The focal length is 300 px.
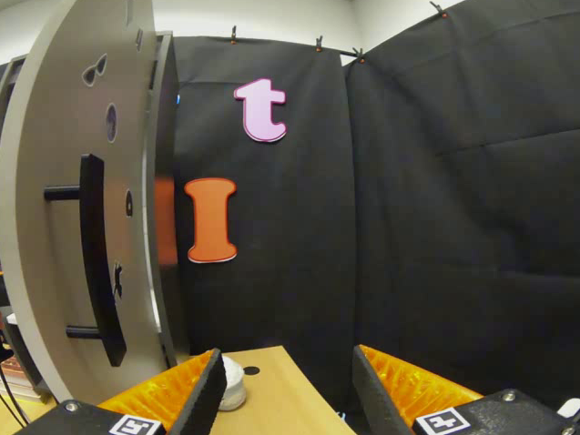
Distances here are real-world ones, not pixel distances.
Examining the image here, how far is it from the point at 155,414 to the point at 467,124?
2.938 feet

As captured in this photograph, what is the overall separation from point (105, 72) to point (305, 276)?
2.839 ft

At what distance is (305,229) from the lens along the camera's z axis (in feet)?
3.09

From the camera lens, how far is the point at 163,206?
493 mm

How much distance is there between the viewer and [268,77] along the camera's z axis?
89.5cm

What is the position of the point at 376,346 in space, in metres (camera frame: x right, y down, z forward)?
(0.329, 0.551, 0.964)

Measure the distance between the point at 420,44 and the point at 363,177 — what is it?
60.3 cm

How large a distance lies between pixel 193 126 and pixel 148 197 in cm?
49.7

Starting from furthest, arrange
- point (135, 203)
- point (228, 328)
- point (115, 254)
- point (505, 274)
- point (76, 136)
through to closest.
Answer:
1. point (228, 328)
2. point (505, 274)
3. point (135, 203)
4. point (115, 254)
5. point (76, 136)

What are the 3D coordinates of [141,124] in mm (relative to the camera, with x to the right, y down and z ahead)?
(-221, -159, 372)

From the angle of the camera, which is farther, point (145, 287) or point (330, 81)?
point (330, 81)

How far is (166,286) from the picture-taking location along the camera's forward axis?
0.46m

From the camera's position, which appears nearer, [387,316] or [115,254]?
[115,254]

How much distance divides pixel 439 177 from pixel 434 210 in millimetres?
116

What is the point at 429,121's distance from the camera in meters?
0.79

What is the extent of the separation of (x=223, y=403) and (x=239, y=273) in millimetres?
455

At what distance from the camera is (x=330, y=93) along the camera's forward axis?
989mm

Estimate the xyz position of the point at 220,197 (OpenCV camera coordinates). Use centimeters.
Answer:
(-20.5, -6.9, 84.0)

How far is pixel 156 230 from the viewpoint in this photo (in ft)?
1.34

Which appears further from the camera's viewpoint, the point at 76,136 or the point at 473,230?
the point at 473,230

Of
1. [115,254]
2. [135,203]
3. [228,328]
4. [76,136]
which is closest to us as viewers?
[76,136]

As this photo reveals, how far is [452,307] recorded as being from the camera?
0.73m

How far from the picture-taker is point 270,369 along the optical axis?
72.8cm
